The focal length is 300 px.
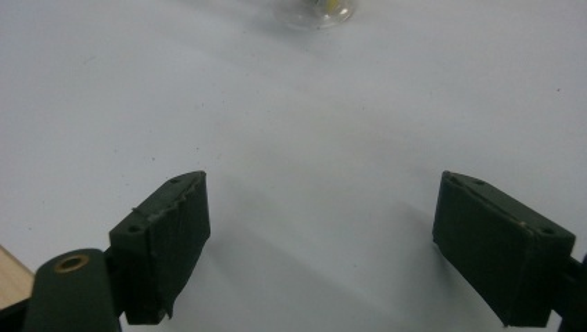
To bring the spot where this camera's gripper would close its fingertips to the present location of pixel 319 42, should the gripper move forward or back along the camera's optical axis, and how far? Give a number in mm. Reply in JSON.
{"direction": "forward", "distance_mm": 44}

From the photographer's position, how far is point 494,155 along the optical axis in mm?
121

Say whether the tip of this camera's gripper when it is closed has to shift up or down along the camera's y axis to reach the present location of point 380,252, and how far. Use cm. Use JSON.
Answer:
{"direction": "down", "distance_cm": 2.3}

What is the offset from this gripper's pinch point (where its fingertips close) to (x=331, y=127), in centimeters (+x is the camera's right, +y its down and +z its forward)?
(0.8, -2.3, 1.7)

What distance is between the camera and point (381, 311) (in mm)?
95

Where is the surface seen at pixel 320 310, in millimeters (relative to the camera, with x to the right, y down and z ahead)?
(9, 46, 96)

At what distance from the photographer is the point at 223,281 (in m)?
0.101

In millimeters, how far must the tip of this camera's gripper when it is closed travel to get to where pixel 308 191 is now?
6

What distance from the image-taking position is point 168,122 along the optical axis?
5.27 inches

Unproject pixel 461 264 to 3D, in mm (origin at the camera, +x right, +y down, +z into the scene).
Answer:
(44, 26, 77)

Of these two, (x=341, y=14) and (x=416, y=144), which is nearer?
(x=416, y=144)

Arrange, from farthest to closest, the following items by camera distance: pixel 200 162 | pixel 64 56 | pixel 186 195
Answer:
pixel 64 56, pixel 200 162, pixel 186 195

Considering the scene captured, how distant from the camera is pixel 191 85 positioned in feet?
0.474

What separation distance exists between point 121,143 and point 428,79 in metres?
0.142

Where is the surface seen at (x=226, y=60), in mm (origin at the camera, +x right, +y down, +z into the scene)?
(-34, -54, 152)

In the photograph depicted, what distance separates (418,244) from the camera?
0.105 metres

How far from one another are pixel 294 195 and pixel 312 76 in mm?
62

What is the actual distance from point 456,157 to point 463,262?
0.188ft

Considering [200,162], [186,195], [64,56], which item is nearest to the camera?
[186,195]

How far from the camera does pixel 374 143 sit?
0.411 feet

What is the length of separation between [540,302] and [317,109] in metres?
0.099

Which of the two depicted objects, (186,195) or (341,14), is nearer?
(186,195)

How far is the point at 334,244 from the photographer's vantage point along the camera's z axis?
0.347 ft

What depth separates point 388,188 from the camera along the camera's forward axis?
11.5 cm

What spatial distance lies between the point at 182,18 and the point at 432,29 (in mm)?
138

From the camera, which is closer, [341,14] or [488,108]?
[488,108]

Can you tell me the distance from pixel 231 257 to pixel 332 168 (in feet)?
0.167
